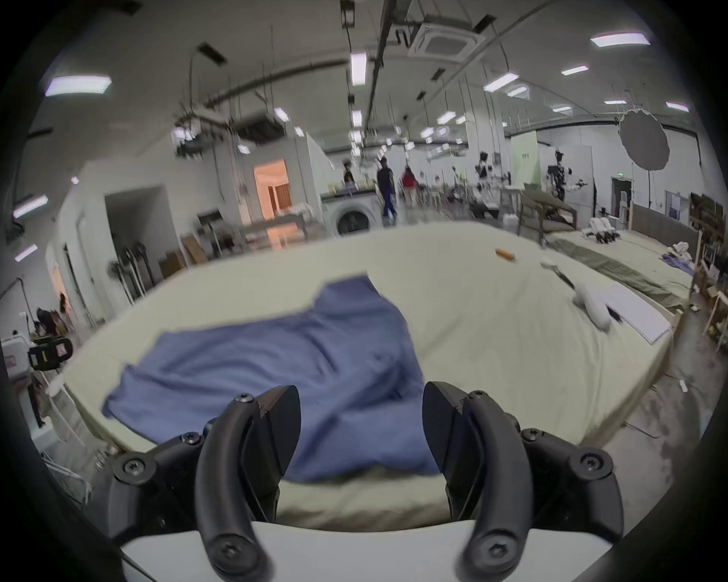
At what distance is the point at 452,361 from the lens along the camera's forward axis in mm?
279

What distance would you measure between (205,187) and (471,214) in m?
7.624

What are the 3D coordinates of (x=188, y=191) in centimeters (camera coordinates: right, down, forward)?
(-487.7, -275.5, 433.7)

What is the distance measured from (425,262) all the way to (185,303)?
0.863 metres

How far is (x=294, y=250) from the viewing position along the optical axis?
3.515 feet

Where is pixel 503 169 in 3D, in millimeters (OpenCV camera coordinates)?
(4567, -3990, 5431)

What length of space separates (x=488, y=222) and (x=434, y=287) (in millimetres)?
4620

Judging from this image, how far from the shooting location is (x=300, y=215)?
2.059 m

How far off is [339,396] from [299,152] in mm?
7611

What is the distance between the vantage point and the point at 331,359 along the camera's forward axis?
0.302 metres

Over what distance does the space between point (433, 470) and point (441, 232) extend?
38.05 inches

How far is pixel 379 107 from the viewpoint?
258.85 inches

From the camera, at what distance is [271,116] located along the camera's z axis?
4429 mm

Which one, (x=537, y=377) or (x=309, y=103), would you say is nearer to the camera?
(x=537, y=377)

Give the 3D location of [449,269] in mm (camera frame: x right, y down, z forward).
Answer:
(233, -59, 563)

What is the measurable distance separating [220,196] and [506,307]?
770.1 cm

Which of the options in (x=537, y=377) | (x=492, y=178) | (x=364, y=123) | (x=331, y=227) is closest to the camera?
(x=537, y=377)

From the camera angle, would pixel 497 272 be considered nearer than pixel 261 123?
Yes

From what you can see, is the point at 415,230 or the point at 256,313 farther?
the point at 415,230

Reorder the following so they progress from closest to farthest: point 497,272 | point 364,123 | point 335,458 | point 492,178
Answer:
point 335,458
point 497,272
point 492,178
point 364,123

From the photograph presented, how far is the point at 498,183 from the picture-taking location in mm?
4016

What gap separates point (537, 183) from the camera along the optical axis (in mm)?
3436

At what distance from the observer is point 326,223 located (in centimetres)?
220.9
